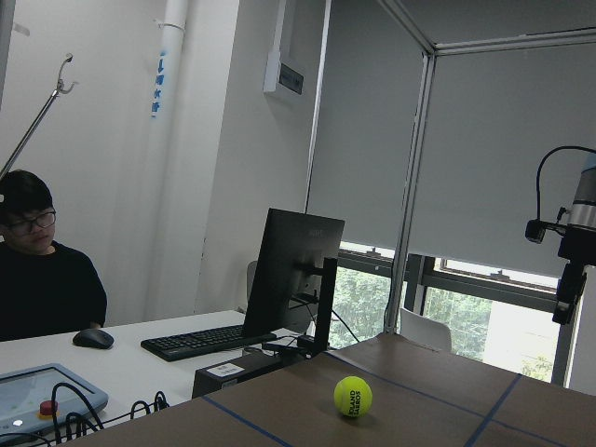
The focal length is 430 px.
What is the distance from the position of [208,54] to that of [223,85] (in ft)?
0.81

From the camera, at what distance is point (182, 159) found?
8.349 ft

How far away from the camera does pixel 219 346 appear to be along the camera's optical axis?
131.6 centimetres

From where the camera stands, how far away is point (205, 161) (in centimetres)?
244.6

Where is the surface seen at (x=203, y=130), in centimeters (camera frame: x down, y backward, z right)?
(-54.1, -247.7, -54.2)

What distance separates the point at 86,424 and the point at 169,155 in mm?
2129

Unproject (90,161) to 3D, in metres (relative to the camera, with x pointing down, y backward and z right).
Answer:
(-0.363, -2.464, -1.182)

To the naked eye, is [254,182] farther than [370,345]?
Yes

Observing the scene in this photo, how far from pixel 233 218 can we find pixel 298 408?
6.156ft

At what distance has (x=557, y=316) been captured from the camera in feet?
2.46

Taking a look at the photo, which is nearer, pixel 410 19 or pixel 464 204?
pixel 410 19

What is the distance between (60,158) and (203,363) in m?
1.70

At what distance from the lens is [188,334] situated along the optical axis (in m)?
1.36

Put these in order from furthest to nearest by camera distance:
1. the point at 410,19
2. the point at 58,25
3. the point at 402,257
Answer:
1. the point at 58,25
2. the point at 402,257
3. the point at 410,19

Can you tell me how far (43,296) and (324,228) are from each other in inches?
37.19

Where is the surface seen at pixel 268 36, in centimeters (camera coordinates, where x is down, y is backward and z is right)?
(-117.0, -268.1, -18.3)

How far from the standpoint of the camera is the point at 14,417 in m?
0.74

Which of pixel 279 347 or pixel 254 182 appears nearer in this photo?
pixel 279 347

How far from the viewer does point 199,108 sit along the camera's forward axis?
2.51 m

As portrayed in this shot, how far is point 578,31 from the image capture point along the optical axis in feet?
3.64

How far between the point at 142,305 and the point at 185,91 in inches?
51.35

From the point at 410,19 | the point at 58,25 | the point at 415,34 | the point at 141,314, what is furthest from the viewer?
the point at 141,314

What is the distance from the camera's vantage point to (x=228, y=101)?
8.042 feet
